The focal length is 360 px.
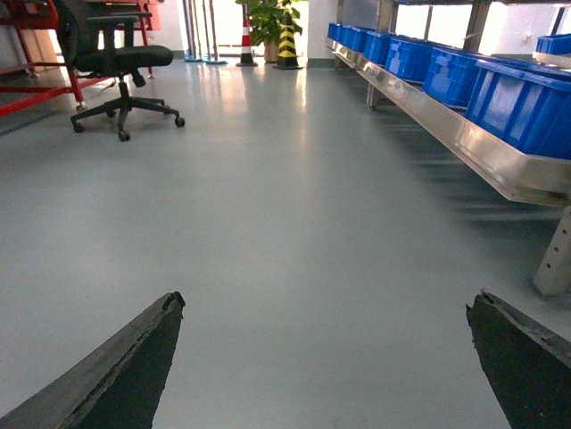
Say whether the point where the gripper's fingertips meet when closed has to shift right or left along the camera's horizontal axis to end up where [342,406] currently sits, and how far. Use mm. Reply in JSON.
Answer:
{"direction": "right", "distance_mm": 88}

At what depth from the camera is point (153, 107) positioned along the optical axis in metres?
2.212

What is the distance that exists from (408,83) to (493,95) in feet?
1.913

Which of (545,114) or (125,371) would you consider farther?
(545,114)

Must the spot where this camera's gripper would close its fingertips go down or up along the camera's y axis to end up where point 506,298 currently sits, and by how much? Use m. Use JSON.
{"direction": "down", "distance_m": 0.176}

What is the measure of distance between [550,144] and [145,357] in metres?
0.971

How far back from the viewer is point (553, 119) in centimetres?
76.7

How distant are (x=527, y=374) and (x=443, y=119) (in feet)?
3.919

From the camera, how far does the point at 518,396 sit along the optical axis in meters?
0.081

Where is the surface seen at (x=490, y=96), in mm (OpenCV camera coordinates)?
(543, -342, 958)

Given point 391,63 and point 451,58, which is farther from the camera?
point 391,63

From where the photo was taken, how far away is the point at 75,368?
7.1cm

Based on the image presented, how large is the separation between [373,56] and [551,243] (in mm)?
1574

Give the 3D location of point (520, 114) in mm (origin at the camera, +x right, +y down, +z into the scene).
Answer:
(545, -256, 834)

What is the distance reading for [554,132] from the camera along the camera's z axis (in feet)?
2.563

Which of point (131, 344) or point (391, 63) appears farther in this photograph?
point (391, 63)

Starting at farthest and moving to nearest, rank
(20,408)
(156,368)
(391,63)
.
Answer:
(391,63) → (156,368) → (20,408)

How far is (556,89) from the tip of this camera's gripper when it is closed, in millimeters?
896

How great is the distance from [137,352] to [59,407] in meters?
0.018

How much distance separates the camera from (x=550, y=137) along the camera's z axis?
78.8 cm

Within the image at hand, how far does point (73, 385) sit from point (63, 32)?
2.380 meters

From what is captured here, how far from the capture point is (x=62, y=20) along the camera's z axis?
73.45 inches

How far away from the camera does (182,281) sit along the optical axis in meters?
0.975

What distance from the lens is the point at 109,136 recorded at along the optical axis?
2071 mm

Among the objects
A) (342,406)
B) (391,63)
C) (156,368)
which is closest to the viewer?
(156,368)

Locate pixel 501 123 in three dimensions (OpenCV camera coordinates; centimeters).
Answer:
(54.0, -25.3, 90.0)

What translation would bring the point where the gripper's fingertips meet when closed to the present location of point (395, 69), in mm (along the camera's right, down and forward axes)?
(488, -748, 1567)
